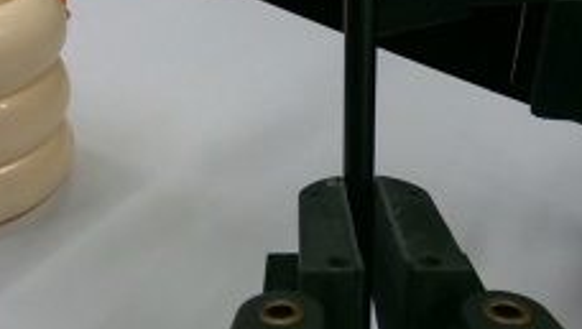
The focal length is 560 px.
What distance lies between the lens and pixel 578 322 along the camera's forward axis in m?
0.28

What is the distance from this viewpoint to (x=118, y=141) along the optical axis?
0.33 metres

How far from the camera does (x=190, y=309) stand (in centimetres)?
24.2

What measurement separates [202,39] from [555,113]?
0.37 m

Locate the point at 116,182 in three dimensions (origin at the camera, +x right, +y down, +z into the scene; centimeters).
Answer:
(-9.3, 1.0, 29.8)

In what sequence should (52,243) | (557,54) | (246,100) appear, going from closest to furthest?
(557,54) → (52,243) → (246,100)

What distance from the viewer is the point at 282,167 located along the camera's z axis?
0.34m

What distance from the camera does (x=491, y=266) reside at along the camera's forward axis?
299 millimetres

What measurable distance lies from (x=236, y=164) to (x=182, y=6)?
0.22 meters

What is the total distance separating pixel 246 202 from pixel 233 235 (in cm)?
2.7

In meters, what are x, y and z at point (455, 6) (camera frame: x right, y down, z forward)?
(0.051, -0.048, 0.170)

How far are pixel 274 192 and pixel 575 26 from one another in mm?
230

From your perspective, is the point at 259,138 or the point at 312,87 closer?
the point at 259,138

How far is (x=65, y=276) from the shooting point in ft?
0.80

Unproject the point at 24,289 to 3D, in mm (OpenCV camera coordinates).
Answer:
(-112, 53, 235)

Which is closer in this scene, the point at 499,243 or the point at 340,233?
the point at 340,233

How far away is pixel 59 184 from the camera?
28.8 cm

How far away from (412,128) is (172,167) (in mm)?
177

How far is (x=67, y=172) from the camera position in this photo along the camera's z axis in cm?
28.1

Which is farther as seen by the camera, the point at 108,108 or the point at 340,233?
the point at 108,108

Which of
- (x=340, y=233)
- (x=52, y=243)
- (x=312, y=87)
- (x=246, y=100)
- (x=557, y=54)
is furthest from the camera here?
(x=312, y=87)

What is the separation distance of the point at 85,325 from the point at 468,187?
24.2 cm

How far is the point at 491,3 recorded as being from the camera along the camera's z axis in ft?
0.57
